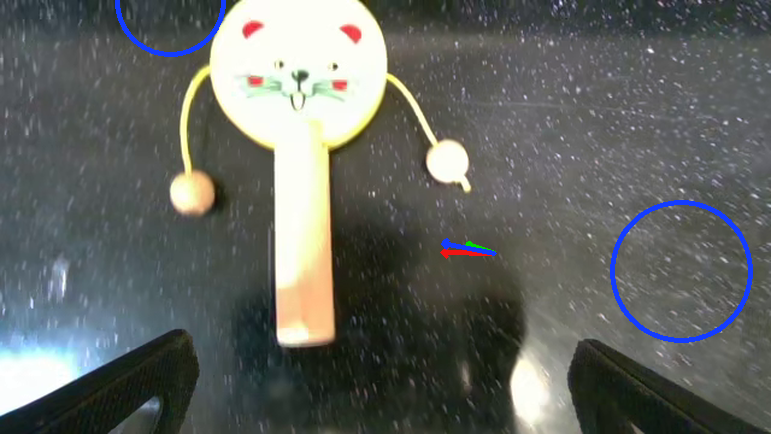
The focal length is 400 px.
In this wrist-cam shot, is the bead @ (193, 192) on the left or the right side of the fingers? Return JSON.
{"answer": "left"}
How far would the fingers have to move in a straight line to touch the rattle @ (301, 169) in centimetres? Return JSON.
{"answer_cm": 5}
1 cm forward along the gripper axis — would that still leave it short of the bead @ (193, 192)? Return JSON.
{"answer": true}
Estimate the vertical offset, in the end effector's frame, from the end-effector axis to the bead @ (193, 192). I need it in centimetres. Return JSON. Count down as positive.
{"down_cm": -3}
